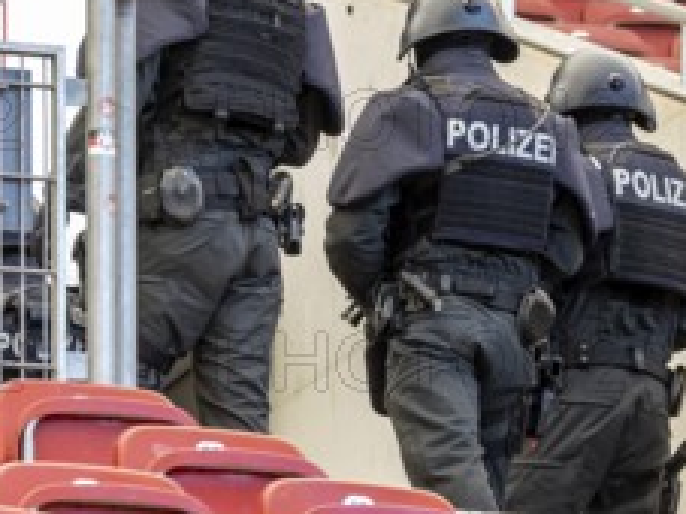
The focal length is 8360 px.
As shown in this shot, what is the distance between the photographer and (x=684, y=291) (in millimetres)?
23221

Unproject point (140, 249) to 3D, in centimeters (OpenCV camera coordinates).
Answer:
(-53, -2, 2191)

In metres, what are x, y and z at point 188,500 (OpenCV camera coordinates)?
(-0.31, 0.50, 17.09)

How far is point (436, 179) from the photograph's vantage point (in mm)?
21671

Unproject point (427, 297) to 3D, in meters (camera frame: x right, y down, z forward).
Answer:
(0.22, 0.10, 21.47)

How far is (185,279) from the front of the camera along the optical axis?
21.9 m

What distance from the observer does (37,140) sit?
66.8ft

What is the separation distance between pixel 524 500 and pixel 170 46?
5.80 ft

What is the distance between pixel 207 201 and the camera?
22089mm

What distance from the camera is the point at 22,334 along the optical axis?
795 inches

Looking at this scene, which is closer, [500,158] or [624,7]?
[500,158]

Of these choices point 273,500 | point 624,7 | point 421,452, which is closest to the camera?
point 273,500

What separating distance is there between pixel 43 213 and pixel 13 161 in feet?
0.53

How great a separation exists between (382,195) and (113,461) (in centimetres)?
329

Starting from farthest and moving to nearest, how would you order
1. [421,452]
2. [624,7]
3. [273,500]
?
1. [624,7]
2. [421,452]
3. [273,500]

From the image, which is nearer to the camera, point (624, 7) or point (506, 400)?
point (506, 400)

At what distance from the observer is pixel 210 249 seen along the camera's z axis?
22.0 metres

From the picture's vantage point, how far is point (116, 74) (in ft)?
67.6

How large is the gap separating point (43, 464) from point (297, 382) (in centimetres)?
1024

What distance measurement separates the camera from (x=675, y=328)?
2339 cm

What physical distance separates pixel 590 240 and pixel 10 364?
9.17 feet

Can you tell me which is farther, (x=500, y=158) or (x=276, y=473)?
(x=500, y=158)

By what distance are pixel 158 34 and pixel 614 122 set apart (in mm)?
2420
